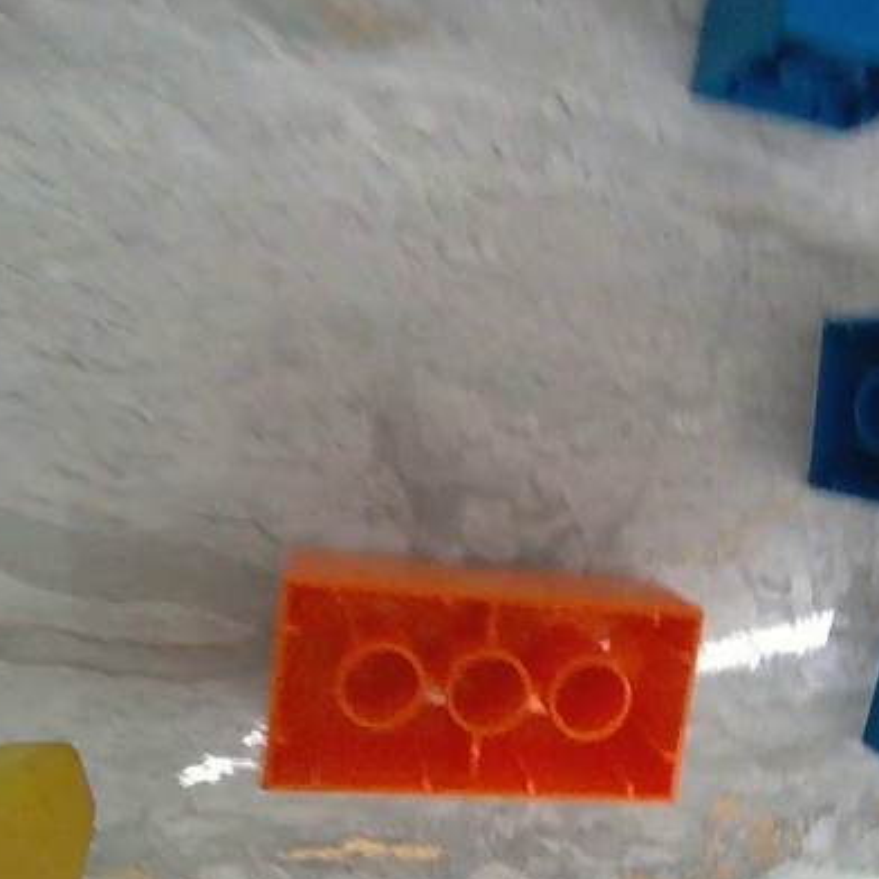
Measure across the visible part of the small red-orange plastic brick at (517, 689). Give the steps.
True size ≈ 6.3 cm
Opposite edges: (273, 670), (689, 703)
Size in the image = √((689 − 273)² + (703 − 670)²) = 417 px
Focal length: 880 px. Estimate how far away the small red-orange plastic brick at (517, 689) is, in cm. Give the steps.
Distance from the camera = focal length × true size / size in the image = 880 × 6.3 / 417 = 13.3 cm
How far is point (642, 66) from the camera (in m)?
0.148
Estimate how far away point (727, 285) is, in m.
0.155
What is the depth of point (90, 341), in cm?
13.4
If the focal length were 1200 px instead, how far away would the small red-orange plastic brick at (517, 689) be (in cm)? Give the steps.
Distance from the camera = focal length × true size / size in the image = 1200 × 6.3 / 417 = 18.1 cm
